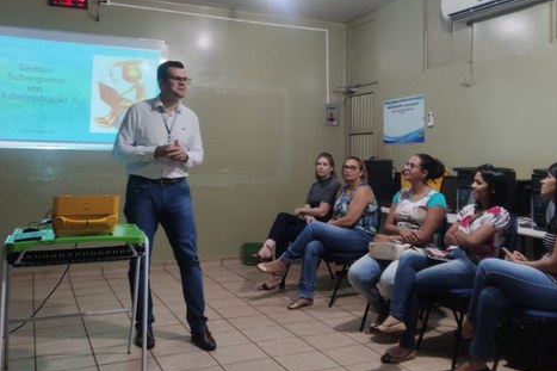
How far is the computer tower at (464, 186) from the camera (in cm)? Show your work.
Endpoints: (459, 167), (459, 211)
Actual span ≈ 32.5 cm
Span in the image = 211 - 167 = 44 px
Focal length ≈ 530 px
Depth = focal length * actual span / span in the image = 530 * 32.5 / 44 = 391.5 cm
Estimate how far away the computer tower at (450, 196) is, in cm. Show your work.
Endpoints: (450, 174), (448, 212)
Actual span ≈ 28.8 cm
Span in the image = sqrt((450 - 448)^2 + (212 - 174)^2) = 38 px
Depth = focal length * actual span / span in the image = 530 * 28.8 / 38 = 401.7 cm
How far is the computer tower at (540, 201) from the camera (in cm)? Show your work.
Endpoints: (540, 168), (540, 228)
Actual span ≈ 36.1 cm
Span in the image = 228 - 168 = 60 px
Depth = focal length * actual span / span in the image = 530 * 36.1 / 60 = 318.9 cm
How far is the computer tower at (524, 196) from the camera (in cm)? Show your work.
Endpoints: (523, 179), (522, 216)
Actual span ≈ 24.9 cm
Span in the image = sqrt((523 - 522)^2 + (216 - 179)^2) = 37 px
Depth = focal length * actual span / span in the image = 530 * 24.9 / 37 = 356.7 cm
